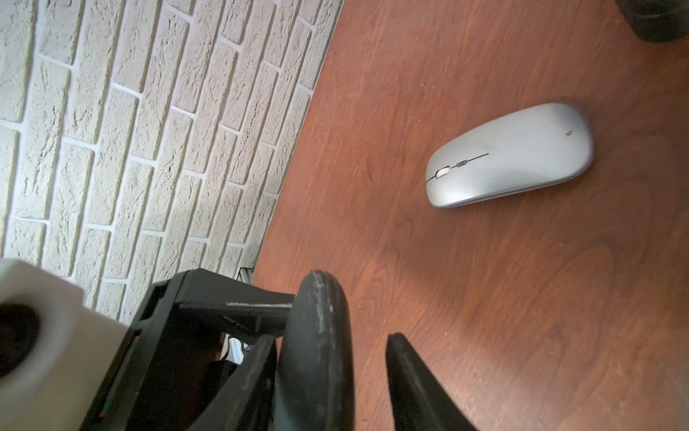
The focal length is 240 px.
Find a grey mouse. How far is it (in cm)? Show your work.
Location: (511, 157)
Endpoints: (498, 117), (516, 193)
Size in the image = √((516 − 498)² + (193 − 117)²) = 78 px
Real size ≈ 5.9 cm
Distance from the camera = focal length × real size / size in the image = 240 × 5.9 / 78 = 18.2 cm
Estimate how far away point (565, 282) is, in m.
0.17
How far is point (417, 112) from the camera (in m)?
0.31
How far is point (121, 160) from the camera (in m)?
0.48
